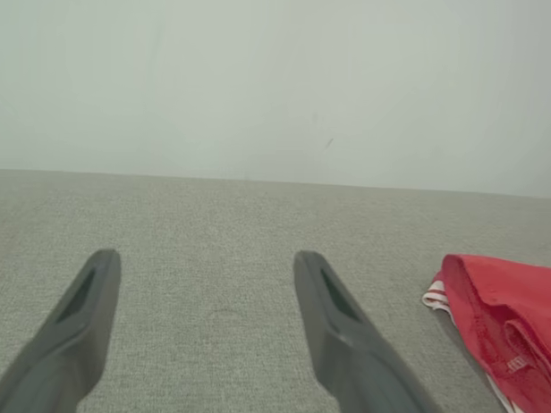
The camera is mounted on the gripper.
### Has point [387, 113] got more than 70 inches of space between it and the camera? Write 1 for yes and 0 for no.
0

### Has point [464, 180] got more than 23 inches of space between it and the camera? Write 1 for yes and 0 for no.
1

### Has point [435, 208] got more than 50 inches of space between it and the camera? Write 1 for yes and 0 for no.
0

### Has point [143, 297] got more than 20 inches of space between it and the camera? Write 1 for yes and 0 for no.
0

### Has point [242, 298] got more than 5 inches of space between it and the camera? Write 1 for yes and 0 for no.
1

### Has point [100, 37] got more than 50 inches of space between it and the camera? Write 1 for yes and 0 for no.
0

